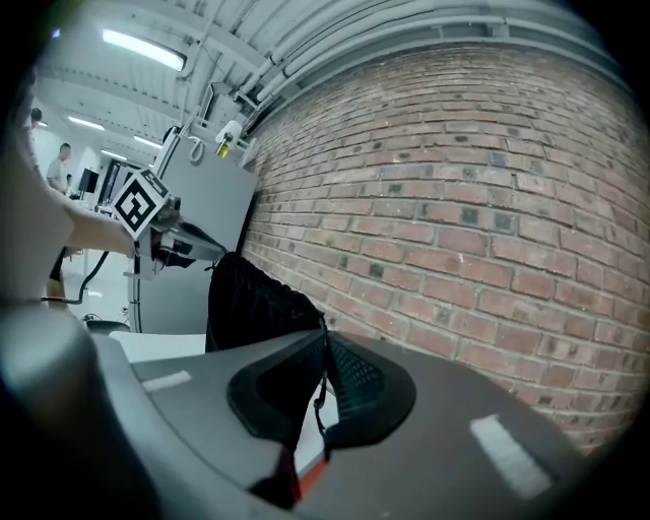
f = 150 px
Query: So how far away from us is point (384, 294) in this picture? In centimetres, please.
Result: About 36.3 centimetres
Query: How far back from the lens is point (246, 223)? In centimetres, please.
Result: About 95.6 centimetres
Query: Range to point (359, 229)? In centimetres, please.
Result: About 43.7 centimetres
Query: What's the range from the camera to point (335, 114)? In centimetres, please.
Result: About 61.2 centimetres
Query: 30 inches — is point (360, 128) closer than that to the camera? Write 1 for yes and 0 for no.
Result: 1
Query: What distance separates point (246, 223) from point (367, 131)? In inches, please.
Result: About 35.0 inches
